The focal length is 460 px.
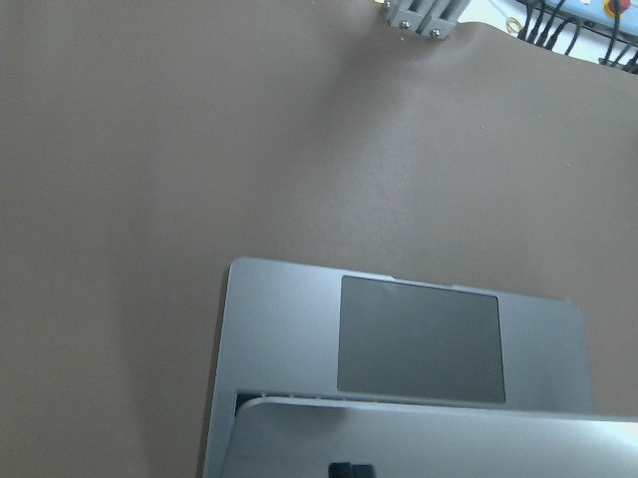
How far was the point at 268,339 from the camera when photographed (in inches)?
12.88

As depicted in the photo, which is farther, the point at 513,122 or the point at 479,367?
the point at 513,122

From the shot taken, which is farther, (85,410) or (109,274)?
(109,274)

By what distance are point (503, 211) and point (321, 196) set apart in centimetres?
17.5

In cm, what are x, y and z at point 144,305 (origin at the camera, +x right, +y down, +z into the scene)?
(-12.1, 4.4, 32.0)

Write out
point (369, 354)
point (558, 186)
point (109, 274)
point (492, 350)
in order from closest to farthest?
1. point (109, 274)
2. point (369, 354)
3. point (492, 350)
4. point (558, 186)

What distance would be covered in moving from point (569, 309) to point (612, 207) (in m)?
0.135

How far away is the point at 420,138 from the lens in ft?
1.404

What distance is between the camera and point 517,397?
364 millimetres

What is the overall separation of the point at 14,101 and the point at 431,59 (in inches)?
14.39

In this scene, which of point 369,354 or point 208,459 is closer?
point 208,459

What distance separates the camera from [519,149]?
0.457 metres

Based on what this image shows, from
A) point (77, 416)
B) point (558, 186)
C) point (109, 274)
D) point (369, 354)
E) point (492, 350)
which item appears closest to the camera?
point (77, 416)

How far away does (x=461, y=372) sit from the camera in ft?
1.173

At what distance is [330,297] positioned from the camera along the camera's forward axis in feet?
1.146

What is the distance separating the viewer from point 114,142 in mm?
349

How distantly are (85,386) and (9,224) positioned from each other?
0.400ft

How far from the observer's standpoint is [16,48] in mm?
351

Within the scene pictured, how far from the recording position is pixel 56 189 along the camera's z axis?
1.075ft

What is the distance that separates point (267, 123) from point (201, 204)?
3.63 inches

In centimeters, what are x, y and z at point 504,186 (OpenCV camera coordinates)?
(17.5, -5.2, 43.8)

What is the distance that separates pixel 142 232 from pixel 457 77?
33.5 centimetres

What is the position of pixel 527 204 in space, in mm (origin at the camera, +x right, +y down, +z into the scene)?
(197, -35, 438)
